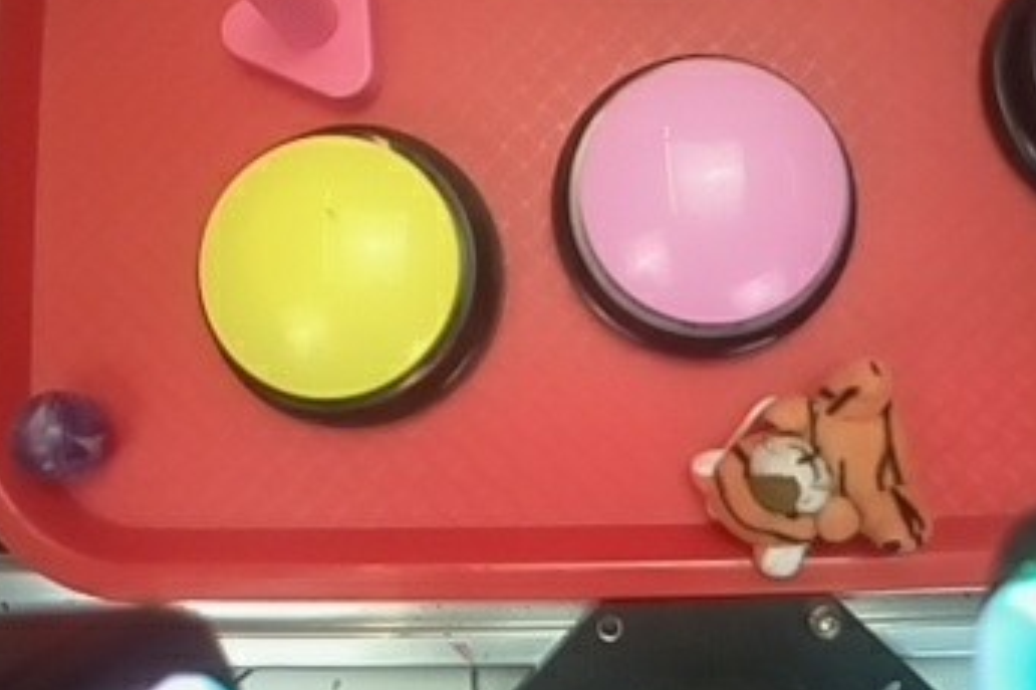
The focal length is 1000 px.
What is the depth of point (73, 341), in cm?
29.0
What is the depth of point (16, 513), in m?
0.269
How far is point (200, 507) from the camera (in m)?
0.285
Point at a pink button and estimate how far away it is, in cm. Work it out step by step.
Pixel: (709, 188)
Edge pixels: (707, 58), (707, 345)
Apparent size = 345 - 58 = 287 px
Physical size: about 7.7 cm
Distance = focal length * physical size / apparent size = 1000 * 7.7 / 287 = 26.8 cm
